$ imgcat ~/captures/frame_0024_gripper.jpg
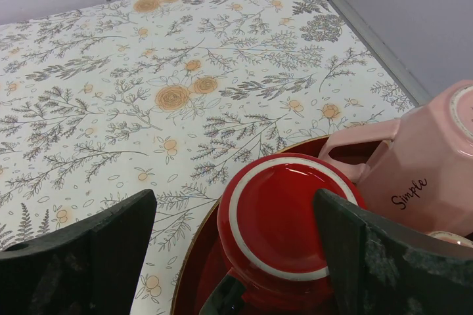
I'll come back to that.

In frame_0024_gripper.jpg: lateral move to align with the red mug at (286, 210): right 3 centimetres
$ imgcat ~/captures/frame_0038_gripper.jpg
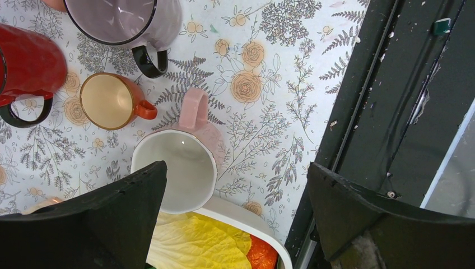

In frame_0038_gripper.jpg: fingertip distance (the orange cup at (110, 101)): 20 centimetres
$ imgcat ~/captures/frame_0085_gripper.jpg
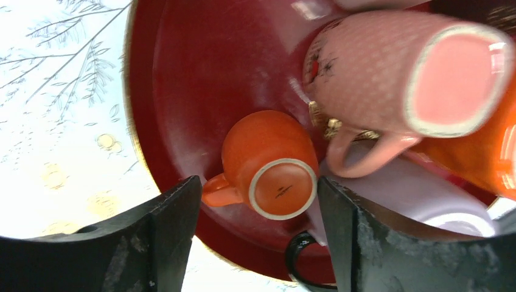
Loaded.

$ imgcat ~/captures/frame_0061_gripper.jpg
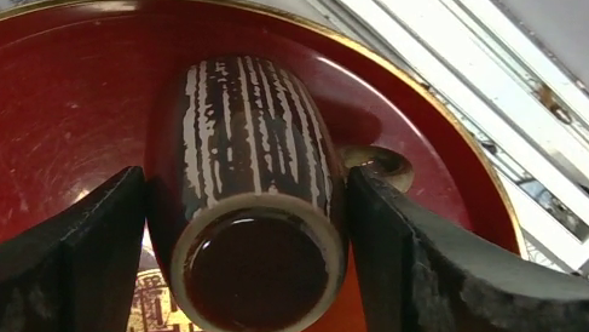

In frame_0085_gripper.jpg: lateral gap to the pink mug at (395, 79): right 5 centimetres
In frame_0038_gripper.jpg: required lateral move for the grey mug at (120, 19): left
